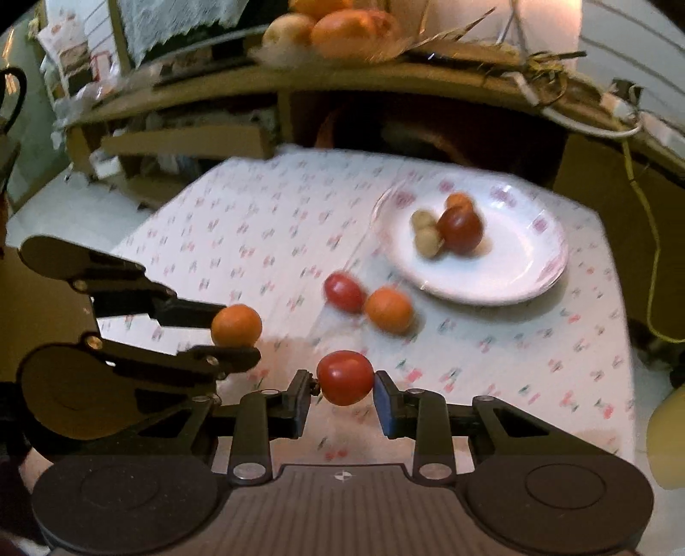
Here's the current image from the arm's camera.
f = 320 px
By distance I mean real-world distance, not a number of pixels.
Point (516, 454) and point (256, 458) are 57 mm apart.
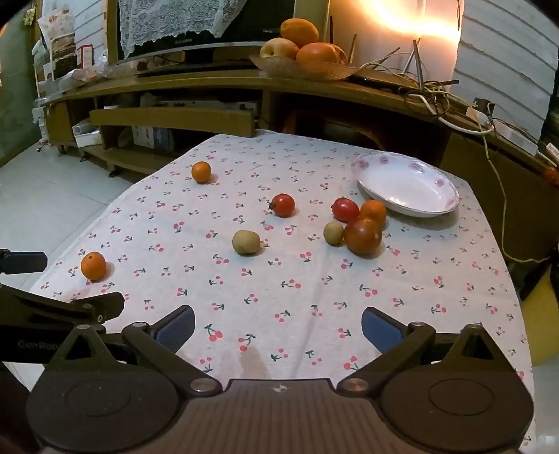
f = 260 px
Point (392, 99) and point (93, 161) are 1318 mm apart.
